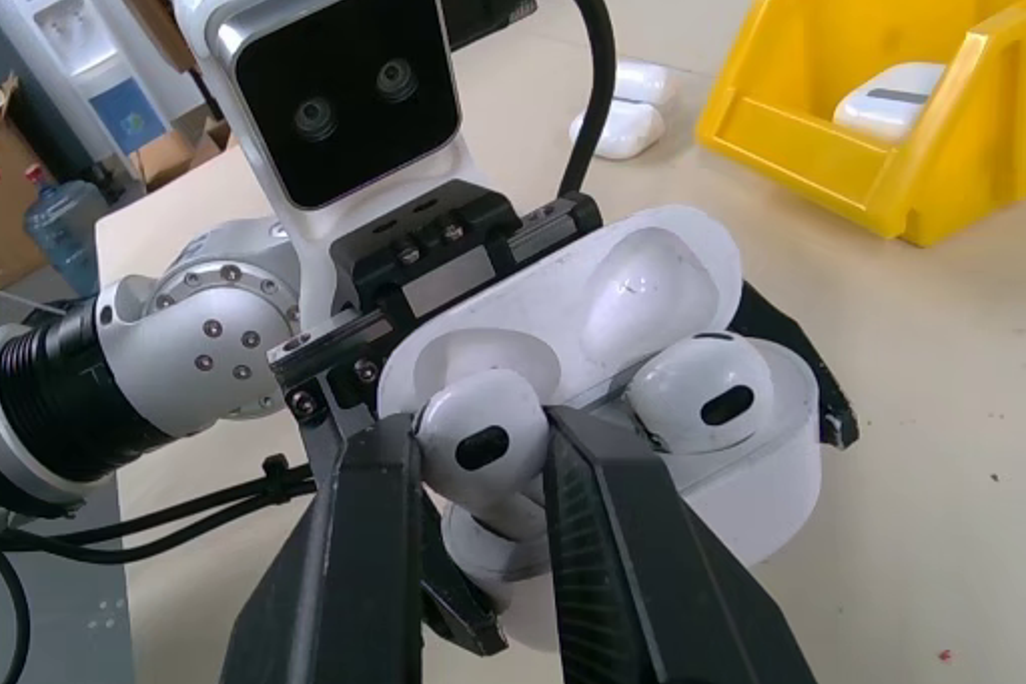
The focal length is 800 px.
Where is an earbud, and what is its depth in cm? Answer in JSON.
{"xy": [702, 394], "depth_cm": 11.4}
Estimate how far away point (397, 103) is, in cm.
15.8
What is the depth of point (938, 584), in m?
0.194
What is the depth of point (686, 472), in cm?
11.6
